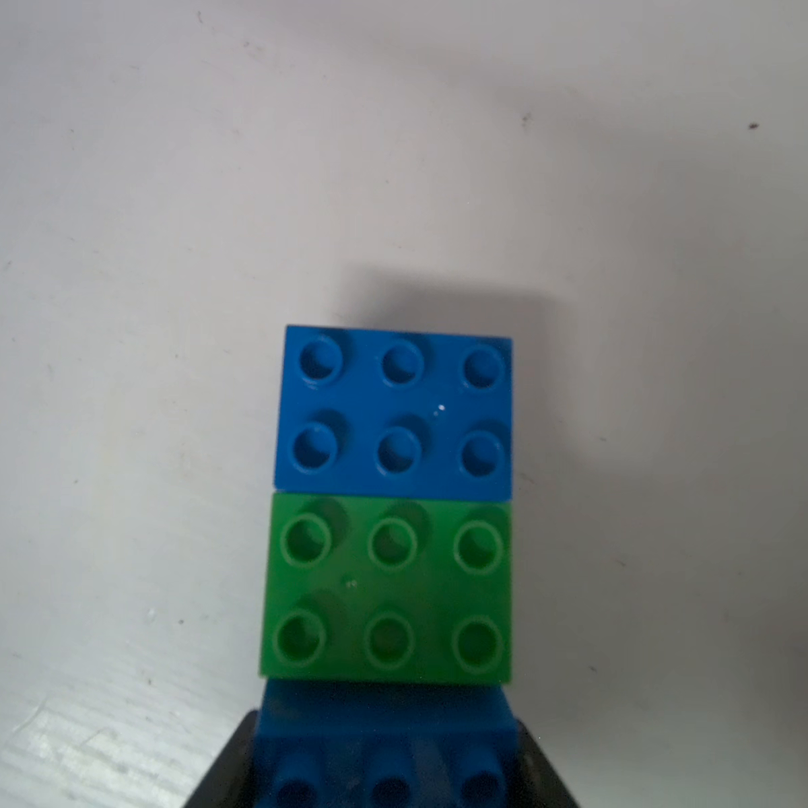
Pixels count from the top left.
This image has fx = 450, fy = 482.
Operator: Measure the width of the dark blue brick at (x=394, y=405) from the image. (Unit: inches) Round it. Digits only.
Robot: 1
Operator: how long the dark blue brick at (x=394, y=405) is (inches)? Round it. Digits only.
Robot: 2
